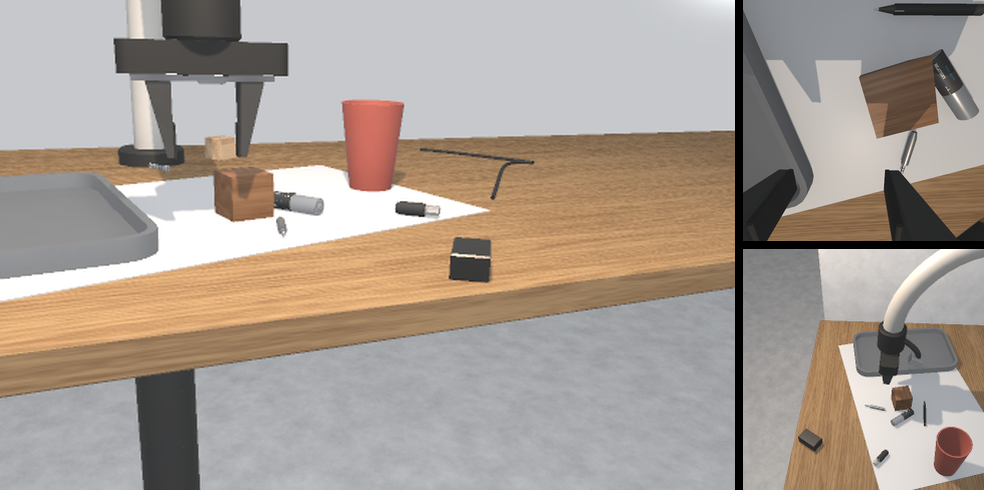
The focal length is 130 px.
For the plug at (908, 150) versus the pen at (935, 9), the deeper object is the plug.
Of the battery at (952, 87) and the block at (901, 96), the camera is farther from the battery.
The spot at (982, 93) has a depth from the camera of 12.8 cm.
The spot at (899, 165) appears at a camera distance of 15.8 cm.
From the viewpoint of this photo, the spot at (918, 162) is 15.7 cm away.
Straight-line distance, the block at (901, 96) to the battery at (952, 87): 5.5 cm.
